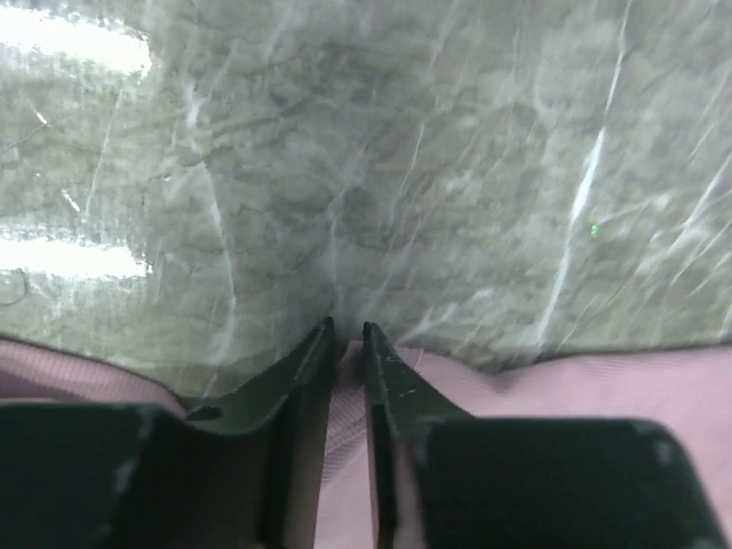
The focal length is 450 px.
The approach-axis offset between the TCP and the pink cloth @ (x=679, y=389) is 1.7 centimetres.
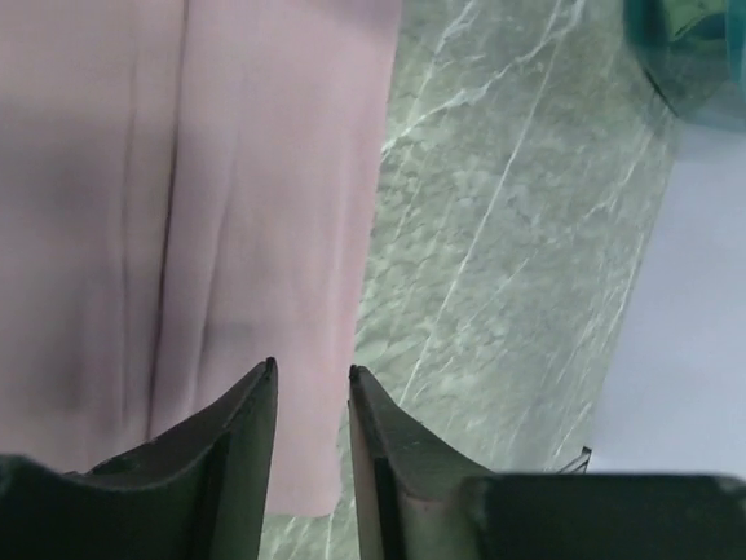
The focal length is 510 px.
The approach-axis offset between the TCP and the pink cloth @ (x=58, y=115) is 5.0 centimetres.
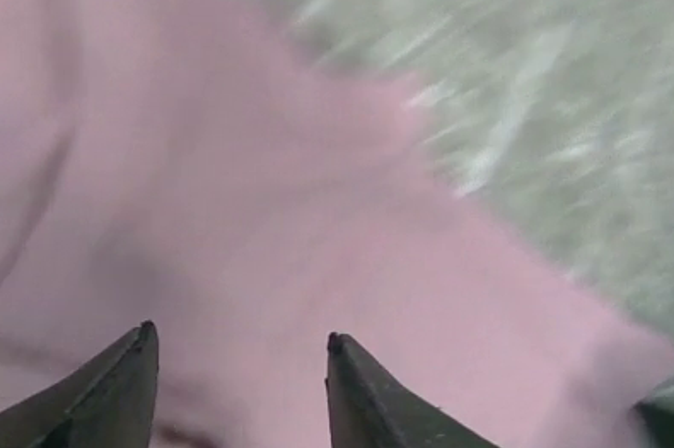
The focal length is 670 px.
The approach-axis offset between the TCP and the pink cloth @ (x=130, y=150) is 10.0 centimetres.
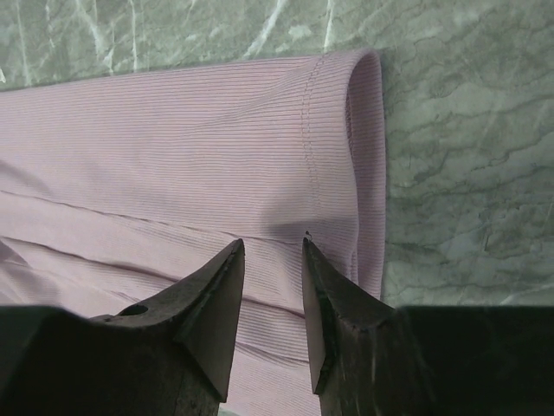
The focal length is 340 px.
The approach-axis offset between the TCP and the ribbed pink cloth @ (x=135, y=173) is 5.3 centimetres.
